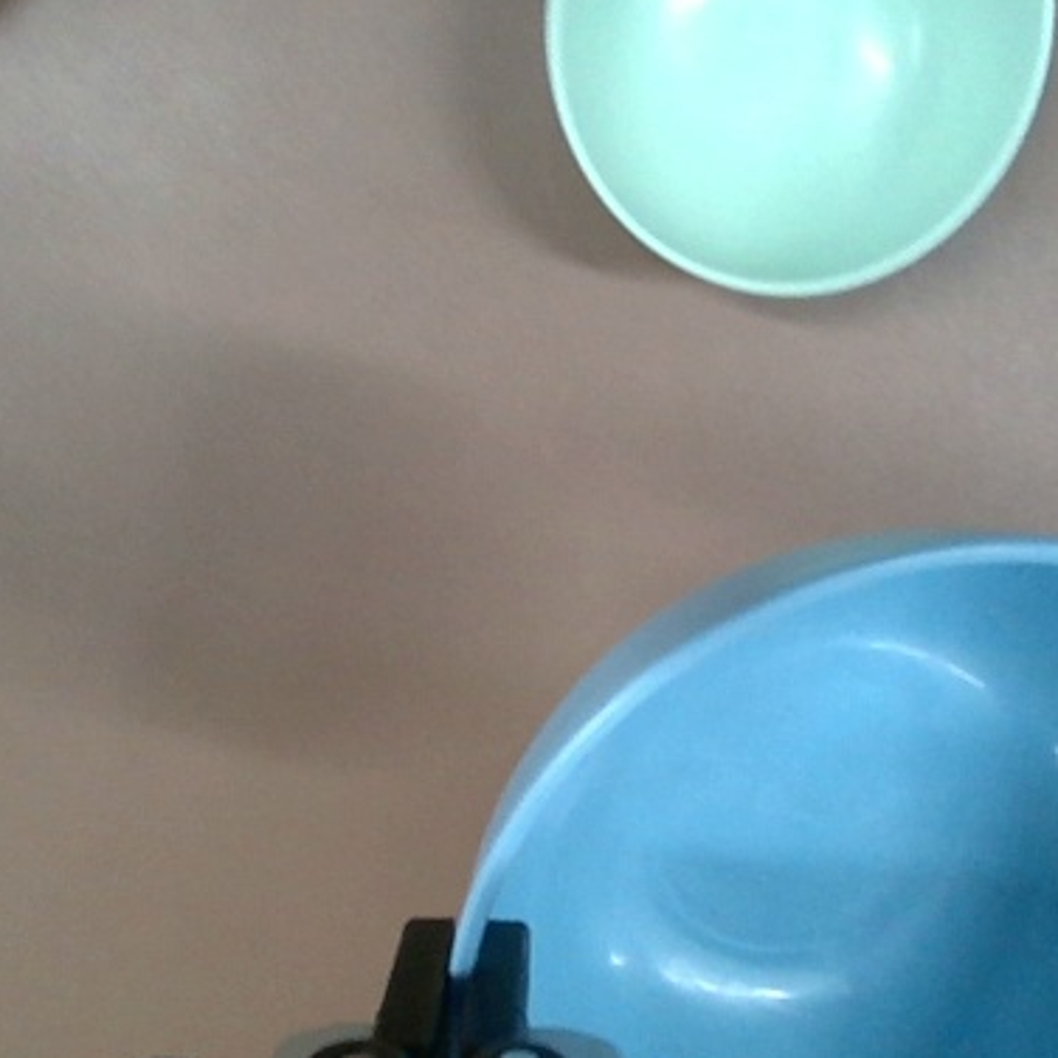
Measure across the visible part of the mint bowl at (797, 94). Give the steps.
True span ≈ 13.0 cm
Edges: (558, 111), (1036, 111)
Span in pixels = 1036 - 558 = 478 px
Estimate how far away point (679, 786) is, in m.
0.185
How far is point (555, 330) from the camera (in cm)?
36.0
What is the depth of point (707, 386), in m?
0.366
